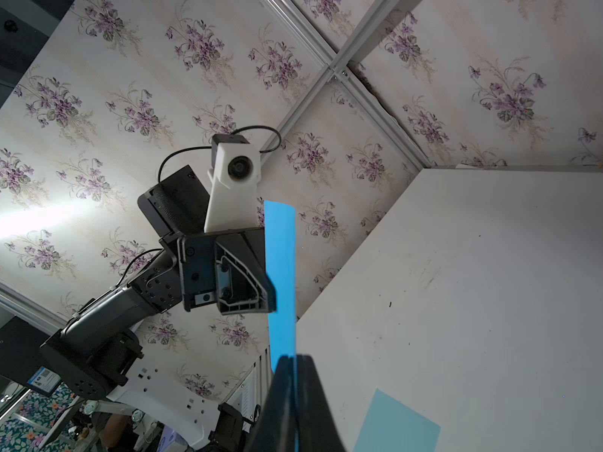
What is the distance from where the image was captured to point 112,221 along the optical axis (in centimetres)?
68.8

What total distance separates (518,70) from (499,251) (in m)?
0.263

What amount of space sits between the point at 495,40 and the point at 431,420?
1.721ft

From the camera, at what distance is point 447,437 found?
329 millimetres

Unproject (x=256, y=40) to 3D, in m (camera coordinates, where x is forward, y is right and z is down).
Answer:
(0.667, -0.120, -0.459)

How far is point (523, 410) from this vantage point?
11.49 inches

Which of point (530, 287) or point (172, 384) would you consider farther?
point (172, 384)

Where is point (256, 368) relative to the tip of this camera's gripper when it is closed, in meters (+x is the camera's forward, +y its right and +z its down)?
(0.718, -0.141, 0.378)

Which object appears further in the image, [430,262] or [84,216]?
[84,216]

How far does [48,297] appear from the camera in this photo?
2.277 feet

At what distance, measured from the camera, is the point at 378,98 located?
73.9cm

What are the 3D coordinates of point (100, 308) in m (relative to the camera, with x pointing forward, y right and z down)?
(0.333, -0.274, 0.104)

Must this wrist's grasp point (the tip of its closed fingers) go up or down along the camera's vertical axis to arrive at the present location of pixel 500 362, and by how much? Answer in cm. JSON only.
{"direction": "down", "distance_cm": 11.2}

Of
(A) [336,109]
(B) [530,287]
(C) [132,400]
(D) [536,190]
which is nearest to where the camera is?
(B) [530,287]

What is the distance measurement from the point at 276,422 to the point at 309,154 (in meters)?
0.735

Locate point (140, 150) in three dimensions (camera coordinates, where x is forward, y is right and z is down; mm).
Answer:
(668, -439, -191)

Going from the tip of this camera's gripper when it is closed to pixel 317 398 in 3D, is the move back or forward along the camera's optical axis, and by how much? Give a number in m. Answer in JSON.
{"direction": "back", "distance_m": 0.023}

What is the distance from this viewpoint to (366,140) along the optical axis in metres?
0.777

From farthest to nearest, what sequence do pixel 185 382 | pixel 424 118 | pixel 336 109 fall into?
pixel 185 382 > pixel 336 109 > pixel 424 118

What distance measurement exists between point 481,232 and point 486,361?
220mm

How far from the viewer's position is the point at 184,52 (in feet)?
2.105

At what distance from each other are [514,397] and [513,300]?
120 mm

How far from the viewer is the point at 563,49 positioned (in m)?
0.343

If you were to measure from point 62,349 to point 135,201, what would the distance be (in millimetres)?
432

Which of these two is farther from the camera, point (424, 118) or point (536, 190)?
point (424, 118)

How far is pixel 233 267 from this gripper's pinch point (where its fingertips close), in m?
0.133

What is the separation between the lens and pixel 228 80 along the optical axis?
67.5 centimetres
